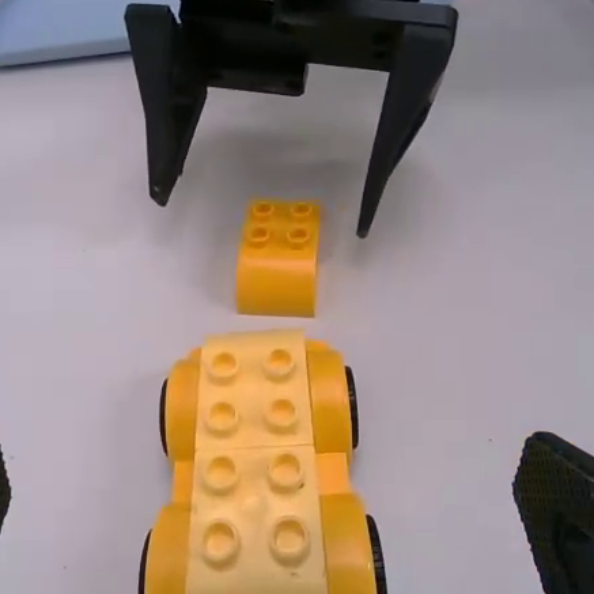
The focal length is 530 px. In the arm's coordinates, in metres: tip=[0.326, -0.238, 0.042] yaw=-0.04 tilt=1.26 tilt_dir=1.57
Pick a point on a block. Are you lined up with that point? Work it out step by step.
Block: pixel (276, 269)
Where the gripper would land if it went straight down: (286, 540)
Gap right in the image ≈ -0.002 m
Gap up in the image ≈ 0.108 m
Image right, in the arm's axes = (cos(yaw), sin(yaw)) = (cos(-0.04), sin(-0.04)) = (0.999, -0.040)
Image up, in the arm's axes = (-sin(yaw), cos(yaw)) = (0.040, 0.999)
Move = gap right × image right + gap up × image up = -0.002 × (0.999, -0.040) + 0.108 × (0.040, 0.999) = (0.002, 0.108) m
Goal = tip + move = (0.326, -0.238) + (0.002, 0.108) = (0.328, -0.130) m
Length of the move = √(0.002² + 0.108²) = 0.108 m
Lined up (within 0.02 m)? 0.108 ≥ 0.02, so no
